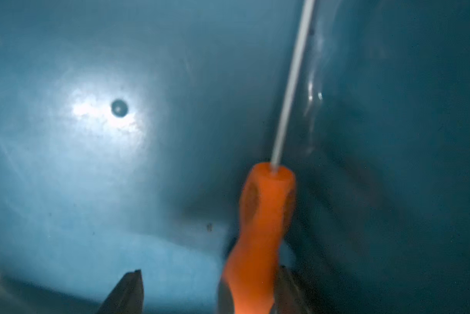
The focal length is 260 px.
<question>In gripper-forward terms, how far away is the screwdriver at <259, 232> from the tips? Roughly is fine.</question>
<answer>6 millimeters</answer>
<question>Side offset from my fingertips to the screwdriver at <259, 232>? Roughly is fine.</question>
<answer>Right 19 millimeters</answer>
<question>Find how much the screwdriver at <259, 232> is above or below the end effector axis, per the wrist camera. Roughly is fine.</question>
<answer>Up 19 millimeters</answer>
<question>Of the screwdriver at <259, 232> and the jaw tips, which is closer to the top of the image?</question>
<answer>The screwdriver at <259, 232></answer>
